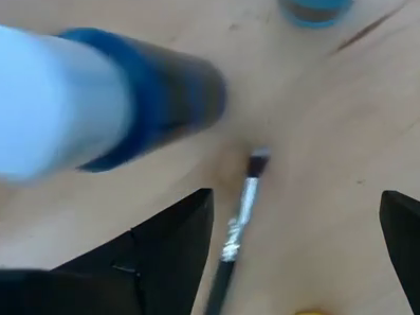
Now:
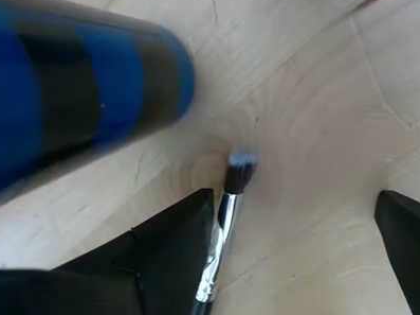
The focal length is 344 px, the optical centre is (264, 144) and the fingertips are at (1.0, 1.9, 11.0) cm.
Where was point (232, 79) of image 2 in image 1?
[252, 94]
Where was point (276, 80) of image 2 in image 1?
[284, 95]
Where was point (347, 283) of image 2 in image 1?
[341, 247]
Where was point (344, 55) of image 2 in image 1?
[332, 79]
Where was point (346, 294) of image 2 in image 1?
[340, 256]
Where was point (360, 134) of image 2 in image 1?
[345, 133]
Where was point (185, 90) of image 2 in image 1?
[220, 103]
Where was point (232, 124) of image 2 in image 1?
[252, 127]
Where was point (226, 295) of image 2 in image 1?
[247, 259]
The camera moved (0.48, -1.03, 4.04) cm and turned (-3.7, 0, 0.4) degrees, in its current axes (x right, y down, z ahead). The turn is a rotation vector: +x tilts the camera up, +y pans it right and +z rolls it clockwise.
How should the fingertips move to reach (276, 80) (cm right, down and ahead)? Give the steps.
Same point in image 1: (284, 95)
Lens distortion: small
With the camera's turn undone = (284, 95) rotated by (3.7, 0, -0.4) degrees = (284, 72)
Disparity in x = 284 − 276 = 8 px, too small to triangulate
Estimated depth ≈ 9.9 cm
Right of the camera = (x − centre x) × depth / focal length = (276 − 264) × 9.9 / 344 = 0.3 cm
Down from the camera = (y − centre y) × depth / focal length = (80 − 144) × 9.9 / 344 = -1.8 cm
From the fingertips = (right, down, depth) − fingertips = (0.3, -1.8, 9.9) − (1.0, 1.9, 11.0) = (-0.7, -3.7, -1.1) cm
Between the fingers? no
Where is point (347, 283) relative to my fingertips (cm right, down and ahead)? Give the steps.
Same point in image 1: (341, 247)
Lens distortion: small
With the camera's turn undone = (341, 247) rotated by (3.7, 0, -0.4) degrees = (340, 223)
Disparity in y = 223 − 283 = -60 px
Pixels from centre = 223 − 144 = 79 px
Depth = (focal length × move down − pixels from centre × move ahead) / disparity = (344 × (-1.03) − 79 × 4.04) / (-60) = (-354.32 − 319.16) / (-60) = -673.48 / (-60) = 11.2 cm
Right of the camera = (x − centre x) × depth / focal length = (347 − 264) × 11.2 / 344 = 2.7 cm
Down from the camera = (y − centre y) × depth / focal length = (283 − 144) × 11.2 / 344 = 4.5 cm
From the fingertips = (right, down, depth) − fingertips = (2.7, 4.5, 11.2) − (1.0, 1.9, 11.0) = (1.7, 2.6, 0.2) cm
Between the fingers? no
